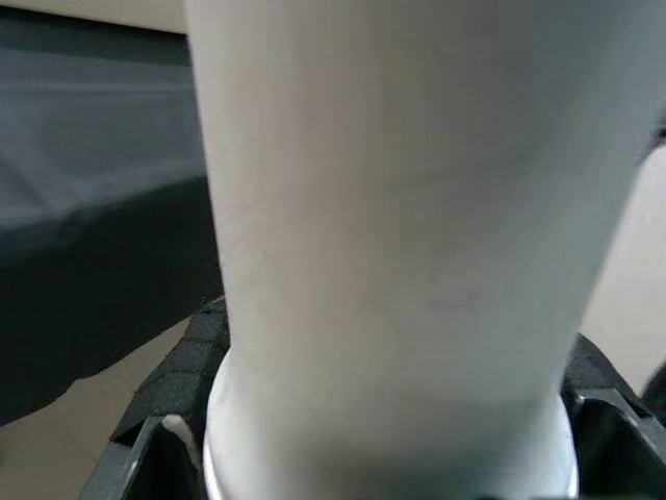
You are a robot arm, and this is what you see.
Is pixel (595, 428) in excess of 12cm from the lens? No
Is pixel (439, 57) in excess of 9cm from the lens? No
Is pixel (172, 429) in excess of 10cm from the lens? No
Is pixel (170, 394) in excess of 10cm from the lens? No
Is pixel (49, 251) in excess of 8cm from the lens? Yes
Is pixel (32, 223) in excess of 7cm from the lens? Yes
